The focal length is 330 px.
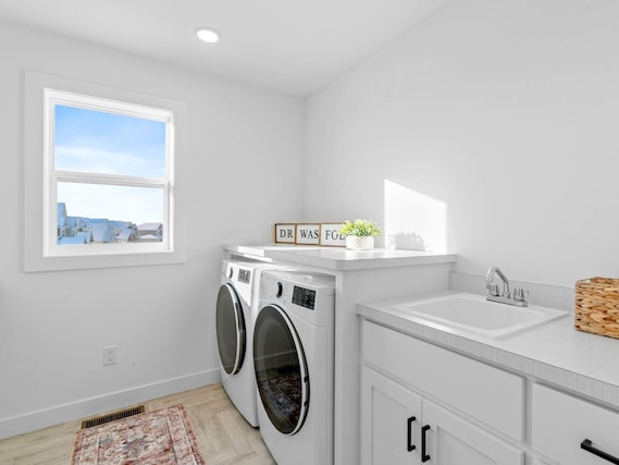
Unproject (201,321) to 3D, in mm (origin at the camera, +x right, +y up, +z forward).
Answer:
(-824, -686, 2576)

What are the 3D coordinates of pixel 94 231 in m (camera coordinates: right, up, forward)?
(-1.46, 0.01, 2.31)

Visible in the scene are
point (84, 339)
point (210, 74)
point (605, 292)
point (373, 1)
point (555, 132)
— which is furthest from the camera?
point (210, 74)

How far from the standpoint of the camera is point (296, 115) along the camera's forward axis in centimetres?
304

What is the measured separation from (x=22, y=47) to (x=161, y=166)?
976mm

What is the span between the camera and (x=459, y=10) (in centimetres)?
170

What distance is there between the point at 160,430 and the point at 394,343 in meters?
1.60

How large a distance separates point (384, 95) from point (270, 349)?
1731 millimetres

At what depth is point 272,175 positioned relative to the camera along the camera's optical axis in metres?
2.91

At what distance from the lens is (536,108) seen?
4.56 ft

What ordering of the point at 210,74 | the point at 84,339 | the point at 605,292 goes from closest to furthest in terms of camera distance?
the point at 605,292, the point at 84,339, the point at 210,74

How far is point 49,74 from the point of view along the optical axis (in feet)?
6.82

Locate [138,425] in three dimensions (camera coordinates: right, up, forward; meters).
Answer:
(-1.03, -1.17, 2.04)

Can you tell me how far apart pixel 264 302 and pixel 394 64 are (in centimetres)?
168

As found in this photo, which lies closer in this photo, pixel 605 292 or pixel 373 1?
pixel 605 292

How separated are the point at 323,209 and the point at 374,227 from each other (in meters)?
0.69

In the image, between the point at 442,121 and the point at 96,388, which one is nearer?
the point at 442,121

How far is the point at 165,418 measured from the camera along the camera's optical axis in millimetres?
2106

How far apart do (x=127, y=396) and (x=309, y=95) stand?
275 cm

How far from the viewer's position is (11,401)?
6.59ft

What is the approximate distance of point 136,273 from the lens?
235 centimetres

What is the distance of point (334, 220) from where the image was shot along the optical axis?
266 centimetres

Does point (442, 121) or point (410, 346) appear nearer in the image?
point (410, 346)
